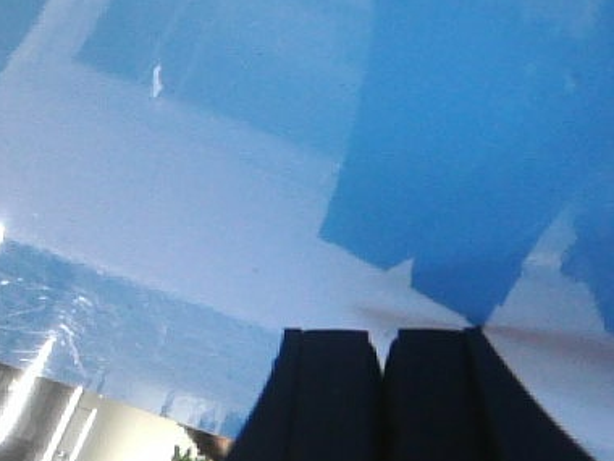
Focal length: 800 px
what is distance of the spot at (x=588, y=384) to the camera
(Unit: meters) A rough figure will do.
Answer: ~0.14m
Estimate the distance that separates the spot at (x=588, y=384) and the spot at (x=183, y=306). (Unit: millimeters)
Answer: ~87mm
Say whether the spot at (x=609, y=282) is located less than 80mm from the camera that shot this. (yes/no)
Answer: No
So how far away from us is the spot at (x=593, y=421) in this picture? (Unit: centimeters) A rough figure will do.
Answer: ~16cm
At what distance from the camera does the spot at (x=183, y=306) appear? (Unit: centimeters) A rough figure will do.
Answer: ~18cm
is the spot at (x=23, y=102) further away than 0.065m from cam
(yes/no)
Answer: Yes
